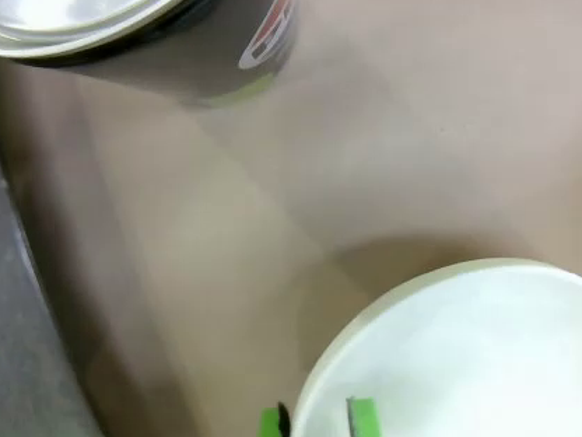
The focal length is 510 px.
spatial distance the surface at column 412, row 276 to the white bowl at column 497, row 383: 4.7cm
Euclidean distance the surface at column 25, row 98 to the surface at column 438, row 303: 13.9cm
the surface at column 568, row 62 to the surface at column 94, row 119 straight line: 16.7cm
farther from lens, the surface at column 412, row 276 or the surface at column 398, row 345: The surface at column 412, row 276
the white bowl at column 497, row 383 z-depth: 15.0cm
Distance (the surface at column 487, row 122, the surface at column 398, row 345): 8.2cm
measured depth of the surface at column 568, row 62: 16.4cm
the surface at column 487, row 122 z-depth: 16.4cm
